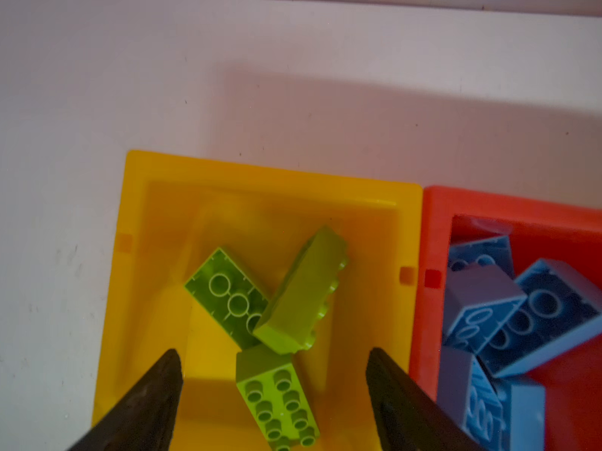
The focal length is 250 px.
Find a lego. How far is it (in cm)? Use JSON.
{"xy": [521, 393], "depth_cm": 14.4}
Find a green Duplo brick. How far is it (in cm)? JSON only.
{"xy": [223, 287], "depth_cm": 15.2}
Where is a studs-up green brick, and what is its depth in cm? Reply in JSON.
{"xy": [268, 382], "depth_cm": 13.4}
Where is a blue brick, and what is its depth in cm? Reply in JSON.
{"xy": [569, 312], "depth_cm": 12.3}
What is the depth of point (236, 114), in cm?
17.9
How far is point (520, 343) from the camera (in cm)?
13.9
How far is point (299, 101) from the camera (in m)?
0.179
